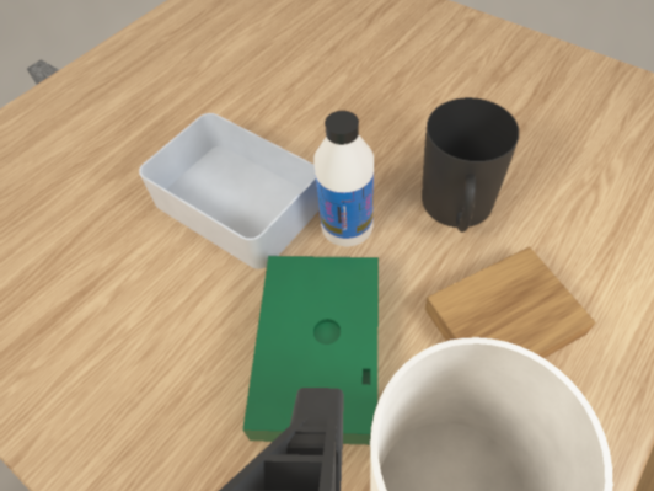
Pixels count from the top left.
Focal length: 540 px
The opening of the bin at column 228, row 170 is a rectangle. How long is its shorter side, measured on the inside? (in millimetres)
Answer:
111
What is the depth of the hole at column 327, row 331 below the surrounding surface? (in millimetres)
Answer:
7
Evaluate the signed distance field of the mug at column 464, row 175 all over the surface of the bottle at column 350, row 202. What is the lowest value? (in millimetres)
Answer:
56
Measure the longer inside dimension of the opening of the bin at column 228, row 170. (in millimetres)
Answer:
165
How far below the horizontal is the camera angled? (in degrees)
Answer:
56
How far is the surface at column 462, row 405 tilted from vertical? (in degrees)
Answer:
0
